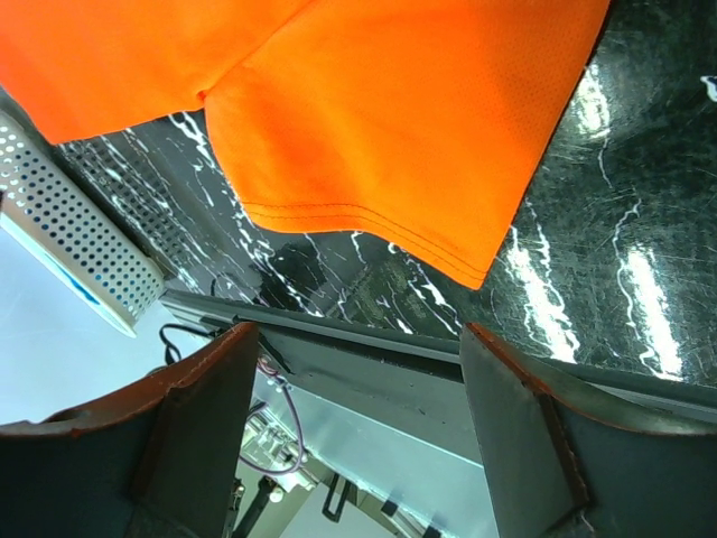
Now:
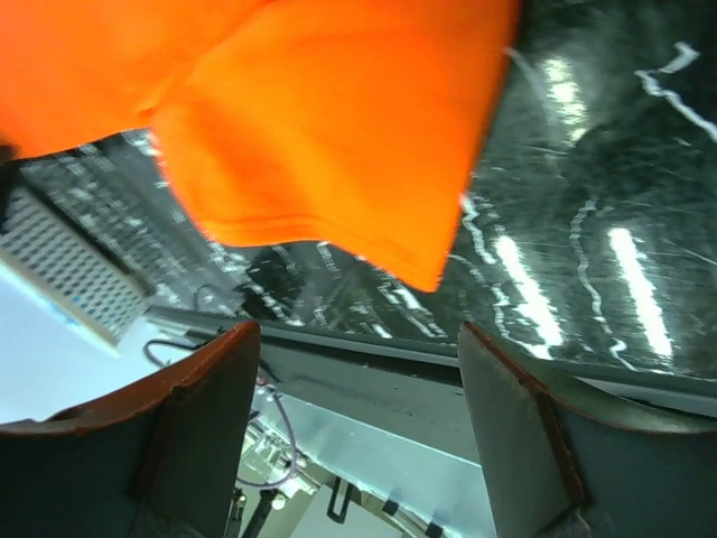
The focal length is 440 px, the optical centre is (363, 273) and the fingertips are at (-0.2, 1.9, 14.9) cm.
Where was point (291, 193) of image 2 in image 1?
[341, 181]
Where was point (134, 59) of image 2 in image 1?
[197, 39]
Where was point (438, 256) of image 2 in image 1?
[488, 253]
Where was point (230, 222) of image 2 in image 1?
[274, 207]
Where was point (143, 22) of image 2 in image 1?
[213, 6]
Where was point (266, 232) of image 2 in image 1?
[309, 220]
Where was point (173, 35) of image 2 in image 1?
[240, 14]
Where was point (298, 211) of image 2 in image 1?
[346, 200]
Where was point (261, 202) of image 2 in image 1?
[309, 189]
